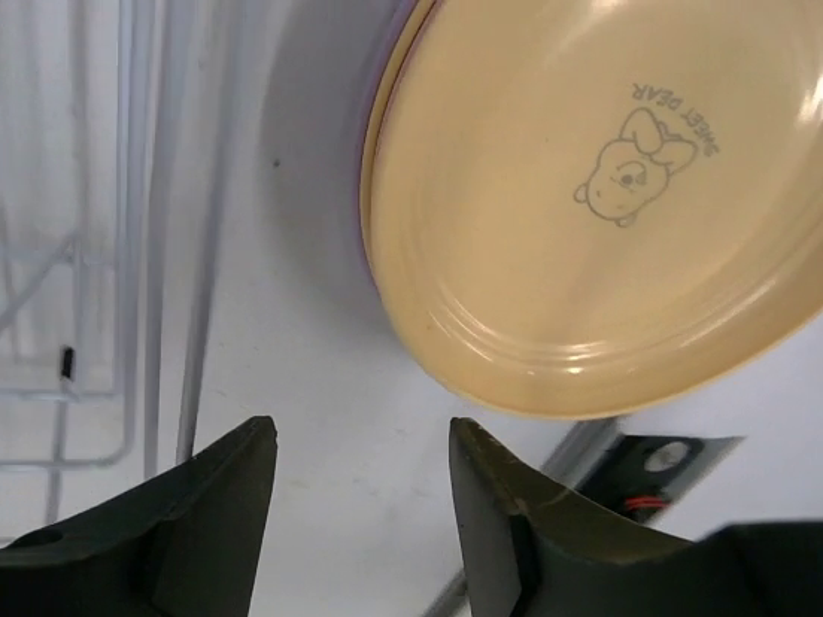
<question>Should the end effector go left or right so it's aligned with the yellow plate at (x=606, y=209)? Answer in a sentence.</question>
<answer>It's right for the yellow plate at (x=606, y=209).</answer>
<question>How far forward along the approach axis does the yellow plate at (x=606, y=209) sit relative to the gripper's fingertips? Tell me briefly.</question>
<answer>Around 10.7 cm to go.</answer>
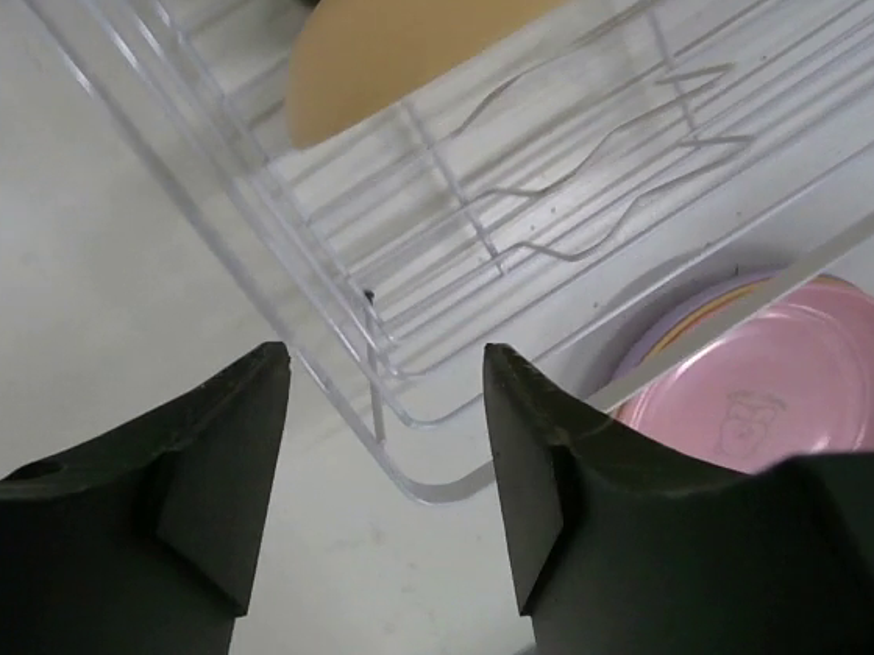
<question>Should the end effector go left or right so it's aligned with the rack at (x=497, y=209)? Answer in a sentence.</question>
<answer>It's right for the rack at (x=497, y=209).</answer>
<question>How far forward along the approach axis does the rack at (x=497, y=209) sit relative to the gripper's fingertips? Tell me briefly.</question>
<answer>Around 13.7 cm to go.</answer>
